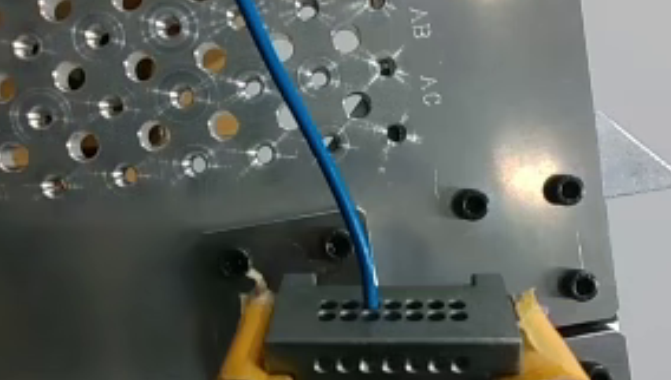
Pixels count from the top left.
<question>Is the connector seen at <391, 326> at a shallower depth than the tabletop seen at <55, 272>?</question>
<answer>yes</answer>
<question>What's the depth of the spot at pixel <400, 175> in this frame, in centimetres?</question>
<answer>21.6 cm</answer>
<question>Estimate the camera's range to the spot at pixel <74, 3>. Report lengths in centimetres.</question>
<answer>21.1 cm</answer>
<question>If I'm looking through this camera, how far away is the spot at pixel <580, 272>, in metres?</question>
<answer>0.215 m</answer>
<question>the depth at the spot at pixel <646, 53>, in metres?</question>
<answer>0.241 m</answer>
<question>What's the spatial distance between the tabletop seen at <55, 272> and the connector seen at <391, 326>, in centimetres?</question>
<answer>12.9 cm</answer>
